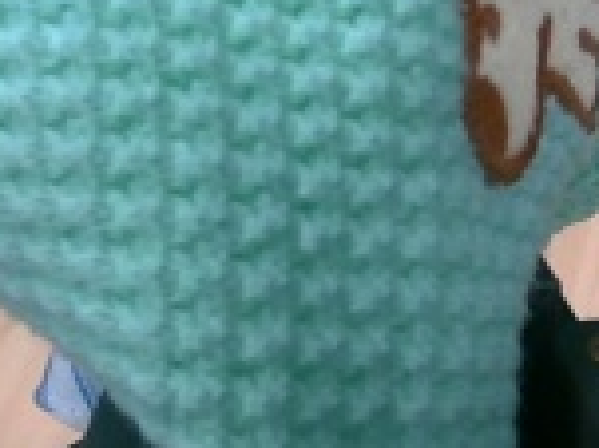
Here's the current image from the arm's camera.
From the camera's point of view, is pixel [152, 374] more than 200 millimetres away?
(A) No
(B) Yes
(A) No

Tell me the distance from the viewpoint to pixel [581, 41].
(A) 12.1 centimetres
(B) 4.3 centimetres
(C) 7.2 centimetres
(C) 7.2 centimetres

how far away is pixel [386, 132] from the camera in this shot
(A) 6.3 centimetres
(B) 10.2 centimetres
(A) 6.3 centimetres

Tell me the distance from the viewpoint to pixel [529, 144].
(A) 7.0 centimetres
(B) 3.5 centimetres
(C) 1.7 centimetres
(A) 7.0 centimetres

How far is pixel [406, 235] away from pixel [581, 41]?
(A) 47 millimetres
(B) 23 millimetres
(B) 23 millimetres

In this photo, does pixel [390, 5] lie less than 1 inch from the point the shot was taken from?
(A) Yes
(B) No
(B) No

